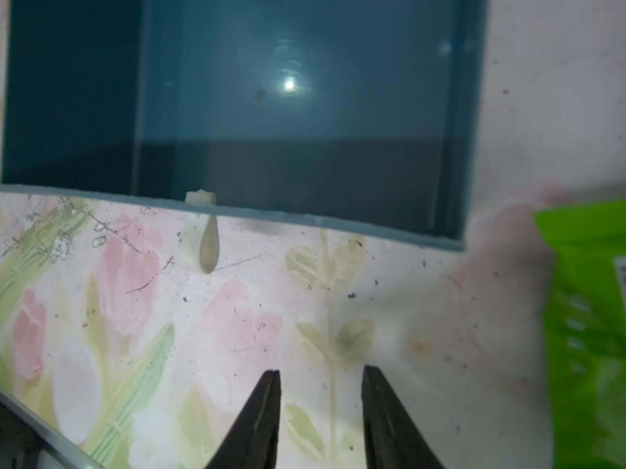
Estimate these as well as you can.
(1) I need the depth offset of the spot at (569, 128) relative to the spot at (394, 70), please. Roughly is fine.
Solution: -0.02 m
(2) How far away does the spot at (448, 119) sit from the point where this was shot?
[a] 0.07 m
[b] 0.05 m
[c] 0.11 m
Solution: [c]
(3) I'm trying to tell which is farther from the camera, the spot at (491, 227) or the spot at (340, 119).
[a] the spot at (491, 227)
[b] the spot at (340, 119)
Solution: [b]
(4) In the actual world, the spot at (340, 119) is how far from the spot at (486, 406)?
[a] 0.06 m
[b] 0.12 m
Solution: [b]
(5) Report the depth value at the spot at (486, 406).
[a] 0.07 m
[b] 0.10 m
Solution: [b]
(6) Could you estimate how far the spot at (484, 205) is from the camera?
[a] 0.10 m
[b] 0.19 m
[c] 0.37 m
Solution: [a]
